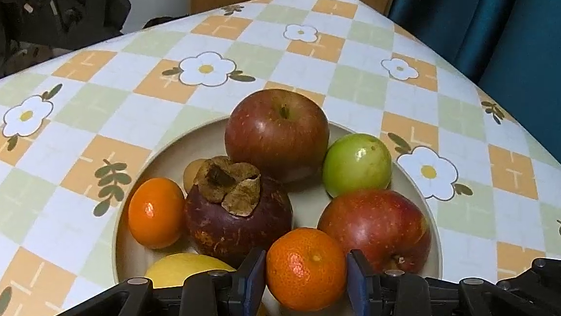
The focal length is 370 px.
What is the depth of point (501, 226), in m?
0.259
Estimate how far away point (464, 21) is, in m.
0.483
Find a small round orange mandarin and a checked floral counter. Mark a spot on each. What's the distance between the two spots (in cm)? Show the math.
Small round orange mandarin: at (306, 269), depth ≈ 13.9 cm
Checked floral counter: at (68, 143), depth ≈ 24.3 cm
Difference across the image ≈ 19.4 cm
Depth difference = 24.3 - 13.9 = 10.4 cm
Distance = √(difference across the image² + depth difference²) = √(19.4² + 10.4²) = 22.0 cm
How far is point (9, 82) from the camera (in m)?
0.275
